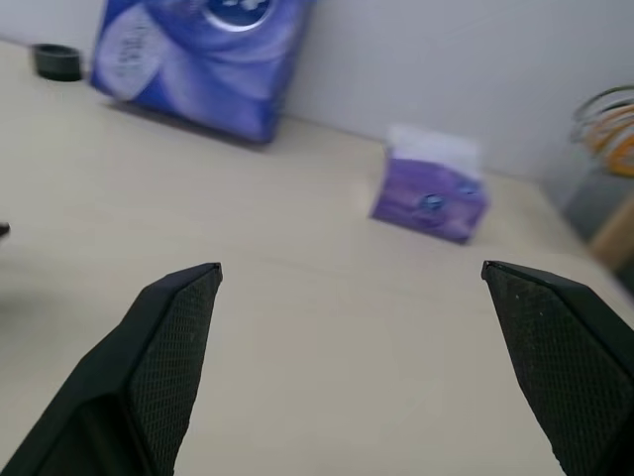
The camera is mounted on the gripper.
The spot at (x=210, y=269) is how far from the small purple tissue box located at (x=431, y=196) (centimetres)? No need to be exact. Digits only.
37
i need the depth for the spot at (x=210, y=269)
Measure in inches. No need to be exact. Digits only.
4
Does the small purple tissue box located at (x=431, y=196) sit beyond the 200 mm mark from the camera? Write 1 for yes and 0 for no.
1
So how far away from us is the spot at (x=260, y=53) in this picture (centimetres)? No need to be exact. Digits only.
48
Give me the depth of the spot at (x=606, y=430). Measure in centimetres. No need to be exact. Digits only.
6
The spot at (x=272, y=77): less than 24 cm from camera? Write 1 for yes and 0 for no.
0
